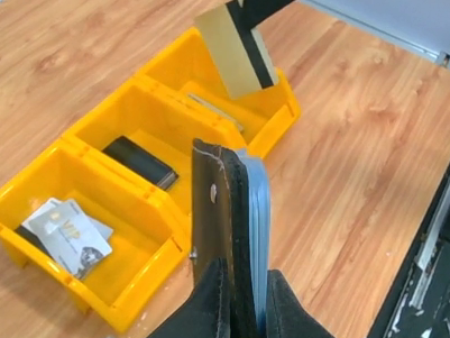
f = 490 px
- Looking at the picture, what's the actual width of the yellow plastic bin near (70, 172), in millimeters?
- about 121 millimeters
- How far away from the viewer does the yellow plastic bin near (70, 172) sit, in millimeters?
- about 533 millimeters
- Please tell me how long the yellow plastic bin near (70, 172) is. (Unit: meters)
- about 0.182 meters
